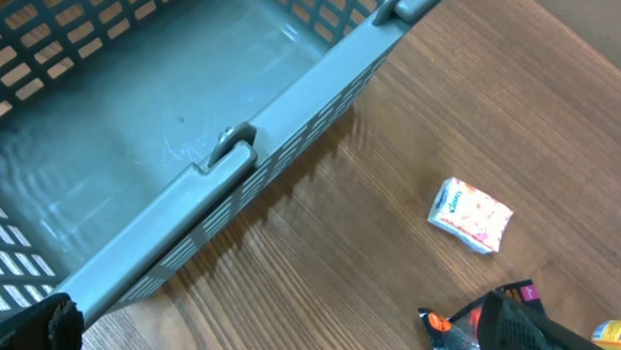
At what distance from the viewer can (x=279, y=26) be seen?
0.467 meters

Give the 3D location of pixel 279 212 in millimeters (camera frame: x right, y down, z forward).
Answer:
(-33, 39, 422)

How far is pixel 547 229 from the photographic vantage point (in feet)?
1.517

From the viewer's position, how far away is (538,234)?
458mm

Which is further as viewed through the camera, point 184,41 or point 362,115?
point 362,115

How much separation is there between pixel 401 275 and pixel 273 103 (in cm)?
31.2

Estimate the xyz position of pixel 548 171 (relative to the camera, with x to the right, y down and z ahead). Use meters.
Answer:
(0.278, -0.004, 0.488)

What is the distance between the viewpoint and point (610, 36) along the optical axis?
1.814 feet

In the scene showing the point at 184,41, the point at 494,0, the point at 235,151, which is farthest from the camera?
the point at 494,0

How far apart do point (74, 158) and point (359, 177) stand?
0.977 ft

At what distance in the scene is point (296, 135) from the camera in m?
0.158

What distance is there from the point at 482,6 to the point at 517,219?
29.8cm

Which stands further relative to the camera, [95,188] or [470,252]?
[470,252]

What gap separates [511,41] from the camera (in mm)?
548

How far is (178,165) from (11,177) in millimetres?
160

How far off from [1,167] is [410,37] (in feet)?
1.607

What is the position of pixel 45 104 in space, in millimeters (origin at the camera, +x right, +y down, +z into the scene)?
(-271, -72, 386)

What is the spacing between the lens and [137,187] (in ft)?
1.256

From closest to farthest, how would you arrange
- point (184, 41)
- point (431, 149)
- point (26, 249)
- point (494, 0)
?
point (26, 249), point (184, 41), point (431, 149), point (494, 0)

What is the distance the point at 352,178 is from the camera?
17.64 inches

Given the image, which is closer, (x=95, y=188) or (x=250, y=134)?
(x=250, y=134)

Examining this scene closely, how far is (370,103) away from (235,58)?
16.8 centimetres

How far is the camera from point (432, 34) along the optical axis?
53.4 cm
